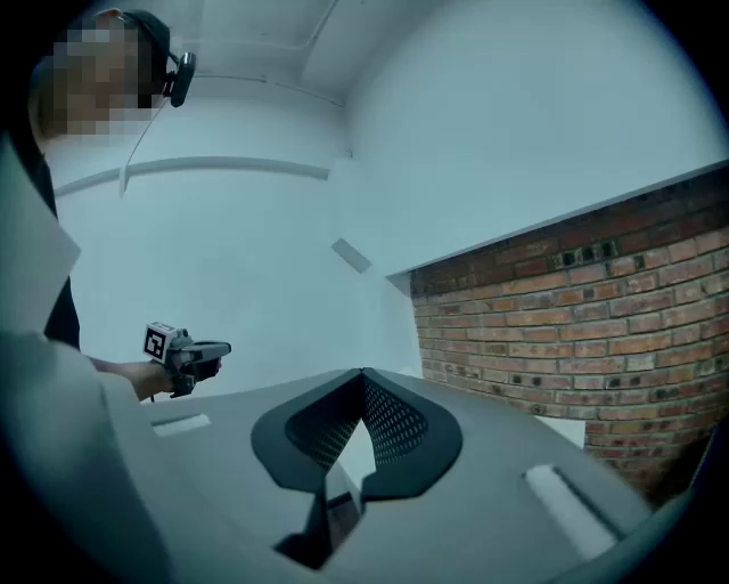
What's the distance to the surface at <308, 251> from the camera position?
a) 877 millimeters b) 542 millimeters c) 1419 millimeters d) 335 millimeters
a)
What's the distance to the surface at <363, 334> from the camera position?
a) 346 millimeters b) 210 millimeters c) 571 millimeters d) 942 millimeters
d)
What's the distance to the surface at <319, 348> from the camera position?
a) 813 millimeters b) 1174 millimeters c) 1695 millimeters d) 2447 millimeters
a)
What's the distance to the surface at <358, 297> from the camera position?
a) 1766 millimeters b) 971 millimeters c) 534 millimeters
b)
What's the distance to the surface at <269, 232> from the camera position?
a) 793 millimeters b) 1460 millimeters c) 2688 millimeters d) 4947 millimeters
a)
What's the distance to the surface at <268, 148> from the camera position?
a) 2871 millimeters b) 1494 millimeters c) 777 millimeters d) 404 millimeters
c)
